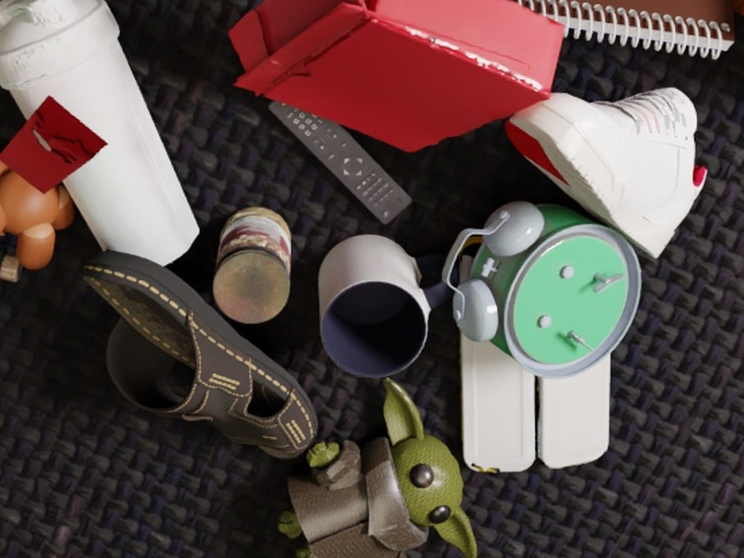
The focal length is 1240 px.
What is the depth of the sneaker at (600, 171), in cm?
88.2
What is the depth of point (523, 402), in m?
0.995
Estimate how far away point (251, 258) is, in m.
0.908
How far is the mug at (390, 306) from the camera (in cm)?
95.3
